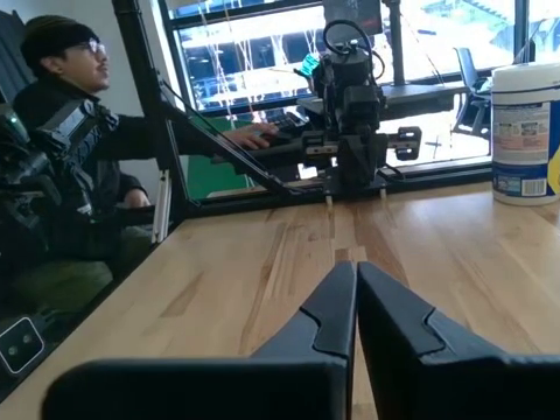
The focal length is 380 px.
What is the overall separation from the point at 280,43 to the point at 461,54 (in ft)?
4.582

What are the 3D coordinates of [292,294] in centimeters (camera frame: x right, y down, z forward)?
(1.6, 10.3, 45.9)

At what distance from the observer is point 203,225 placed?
74.6 centimetres

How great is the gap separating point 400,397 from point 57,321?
21.00 inches

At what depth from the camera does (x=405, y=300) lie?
0.076 meters

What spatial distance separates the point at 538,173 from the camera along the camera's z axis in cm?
53.5

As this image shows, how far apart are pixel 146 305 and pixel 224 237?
19.7cm

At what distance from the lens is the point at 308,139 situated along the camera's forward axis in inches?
22.53

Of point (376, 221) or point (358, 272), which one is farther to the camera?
point (376, 221)

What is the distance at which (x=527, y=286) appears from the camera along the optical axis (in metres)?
0.378

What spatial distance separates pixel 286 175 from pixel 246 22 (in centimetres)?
256.4

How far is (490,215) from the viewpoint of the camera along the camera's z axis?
55.6cm

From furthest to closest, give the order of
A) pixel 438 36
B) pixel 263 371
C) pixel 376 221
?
pixel 438 36 > pixel 376 221 > pixel 263 371

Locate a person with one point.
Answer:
(78, 70)

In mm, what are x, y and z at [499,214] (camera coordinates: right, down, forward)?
(344, 7, 554)

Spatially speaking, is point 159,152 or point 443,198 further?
point 159,152

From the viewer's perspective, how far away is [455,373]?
0.138 feet

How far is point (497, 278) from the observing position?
403 millimetres
